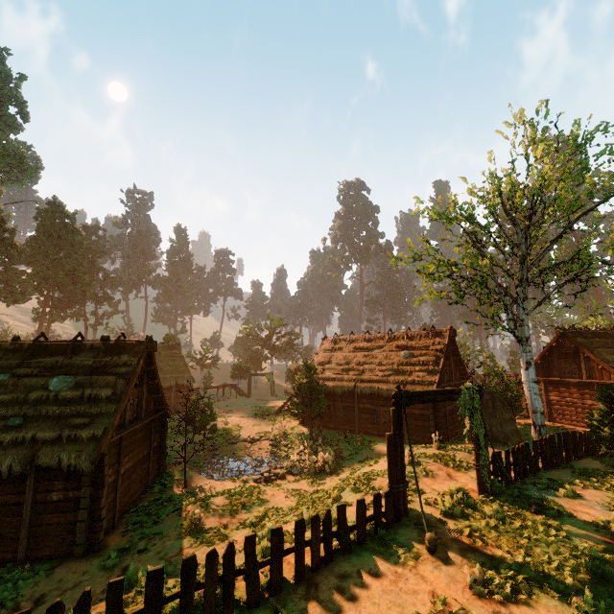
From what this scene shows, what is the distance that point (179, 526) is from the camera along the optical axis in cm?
1192

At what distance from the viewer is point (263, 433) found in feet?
87.0

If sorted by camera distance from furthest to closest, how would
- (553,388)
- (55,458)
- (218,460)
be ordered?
(553,388) → (218,460) → (55,458)

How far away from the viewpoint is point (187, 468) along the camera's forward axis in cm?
1917

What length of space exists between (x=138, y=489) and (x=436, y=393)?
49.7ft

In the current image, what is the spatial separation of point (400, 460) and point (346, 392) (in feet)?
50.3

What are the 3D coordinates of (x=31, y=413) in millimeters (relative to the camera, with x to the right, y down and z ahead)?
(-10887, 4222, 12117)

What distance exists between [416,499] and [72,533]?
40.2 ft

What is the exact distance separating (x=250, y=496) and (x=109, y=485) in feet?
20.0

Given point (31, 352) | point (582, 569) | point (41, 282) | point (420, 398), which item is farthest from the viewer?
point (41, 282)

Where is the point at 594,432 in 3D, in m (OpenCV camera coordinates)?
(12.41, 5.41, 13.26)

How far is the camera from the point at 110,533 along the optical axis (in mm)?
12281

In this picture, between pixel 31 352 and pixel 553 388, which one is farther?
pixel 553 388

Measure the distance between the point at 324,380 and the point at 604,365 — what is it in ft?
69.2

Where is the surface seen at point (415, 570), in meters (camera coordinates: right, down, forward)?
(2.44, 5.90, 6.88)

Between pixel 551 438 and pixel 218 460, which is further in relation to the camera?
pixel 218 460

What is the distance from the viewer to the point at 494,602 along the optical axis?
586cm

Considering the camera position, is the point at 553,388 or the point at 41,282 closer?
the point at 553,388

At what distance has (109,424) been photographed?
478 inches

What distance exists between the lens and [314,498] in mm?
13141

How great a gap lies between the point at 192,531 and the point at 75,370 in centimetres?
881

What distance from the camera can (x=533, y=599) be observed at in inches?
233

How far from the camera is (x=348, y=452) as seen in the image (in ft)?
67.9
